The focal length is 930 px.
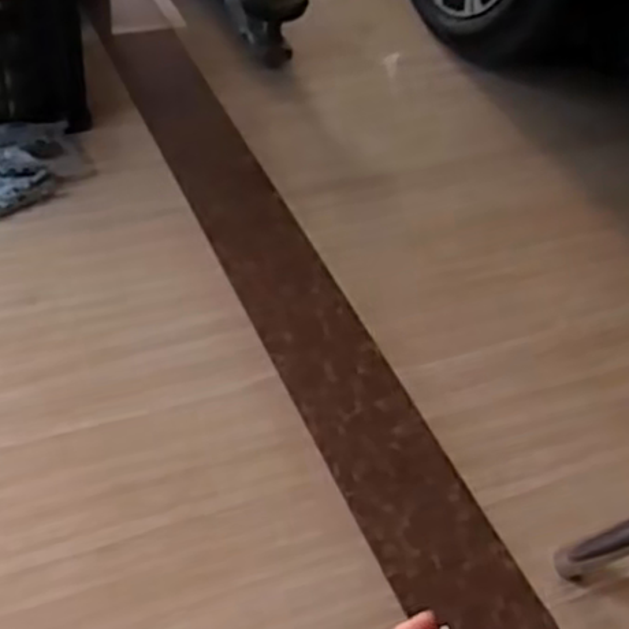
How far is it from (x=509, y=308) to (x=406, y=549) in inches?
19.03

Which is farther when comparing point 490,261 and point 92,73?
point 92,73

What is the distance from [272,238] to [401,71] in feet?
3.086

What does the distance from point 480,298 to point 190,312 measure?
0.451 metres

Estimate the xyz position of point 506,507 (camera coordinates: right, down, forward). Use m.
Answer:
(0.238, 0.240, 1.147)

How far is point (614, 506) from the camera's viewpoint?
111.4 cm

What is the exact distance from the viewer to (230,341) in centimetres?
129.2

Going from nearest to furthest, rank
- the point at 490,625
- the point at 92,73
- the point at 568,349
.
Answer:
the point at 490,625 < the point at 568,349 < the point at 92,73

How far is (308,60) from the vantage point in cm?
251.5

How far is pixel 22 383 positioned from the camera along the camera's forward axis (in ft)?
3.869

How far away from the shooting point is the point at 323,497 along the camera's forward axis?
1.116m

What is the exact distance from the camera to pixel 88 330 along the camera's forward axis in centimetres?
126.7

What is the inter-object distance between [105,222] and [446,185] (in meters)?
0.560

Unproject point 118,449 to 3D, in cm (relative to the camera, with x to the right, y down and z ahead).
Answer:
(-24.3, 16.7, 114.1)

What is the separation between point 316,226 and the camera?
1.518m

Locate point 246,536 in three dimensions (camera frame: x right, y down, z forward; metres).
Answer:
(-0.079, 0.260, 1.078)

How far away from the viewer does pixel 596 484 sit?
3.766ft

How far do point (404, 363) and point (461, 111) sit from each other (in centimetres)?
60.0

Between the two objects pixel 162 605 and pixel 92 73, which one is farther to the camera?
pixel 92 73

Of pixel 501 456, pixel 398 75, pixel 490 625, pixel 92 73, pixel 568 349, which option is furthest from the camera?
pixel 398 75

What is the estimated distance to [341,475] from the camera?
45.01 inches

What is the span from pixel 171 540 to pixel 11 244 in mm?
564

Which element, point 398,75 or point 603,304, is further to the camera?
point 398,75
